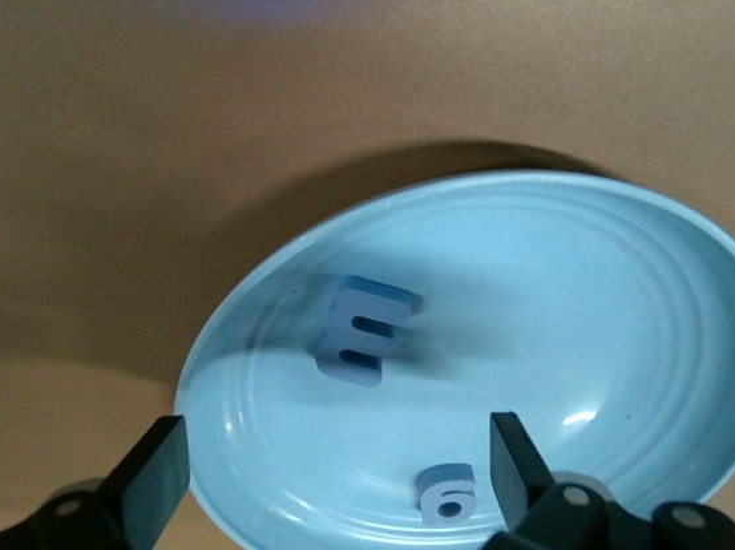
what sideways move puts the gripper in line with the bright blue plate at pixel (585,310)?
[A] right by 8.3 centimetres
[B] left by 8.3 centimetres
[A] right by 8.3 centimetres
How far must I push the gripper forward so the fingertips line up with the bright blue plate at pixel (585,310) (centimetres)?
1.4 centimetres
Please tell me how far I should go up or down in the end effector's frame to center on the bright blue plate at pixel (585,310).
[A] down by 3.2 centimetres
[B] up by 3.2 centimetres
[B] up by 3.2 centimetres
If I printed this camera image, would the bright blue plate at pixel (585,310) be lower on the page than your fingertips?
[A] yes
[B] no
[B] no
